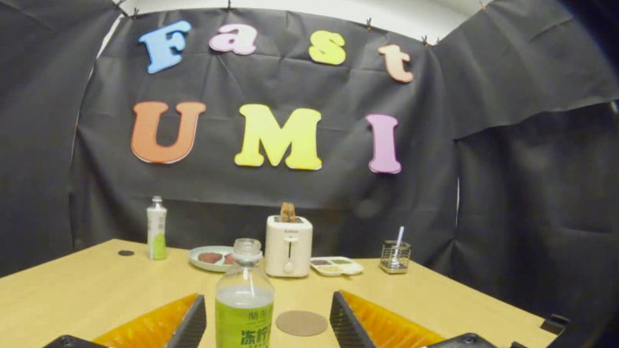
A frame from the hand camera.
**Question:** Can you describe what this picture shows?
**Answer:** A gripper's two orange-lined fingers reach over a light wooden table holding bottles, a white toaster, dishes and a small container, with colourful letters reading "Fast UMI" on a black curtain behind.

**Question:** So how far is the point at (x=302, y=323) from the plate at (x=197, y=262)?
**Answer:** 373 mm

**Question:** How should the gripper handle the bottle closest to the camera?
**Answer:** Grip it gently around its sides and keep it upright, since it looks open at the top and could spill.

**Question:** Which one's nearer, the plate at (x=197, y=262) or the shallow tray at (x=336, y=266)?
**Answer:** The plate

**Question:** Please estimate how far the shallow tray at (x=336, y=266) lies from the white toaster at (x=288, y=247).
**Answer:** 197 mm

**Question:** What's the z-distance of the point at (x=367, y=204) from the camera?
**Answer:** 1035 mm

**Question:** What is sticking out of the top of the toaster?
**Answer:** A piece of browned bread is sticking out of the toaster.

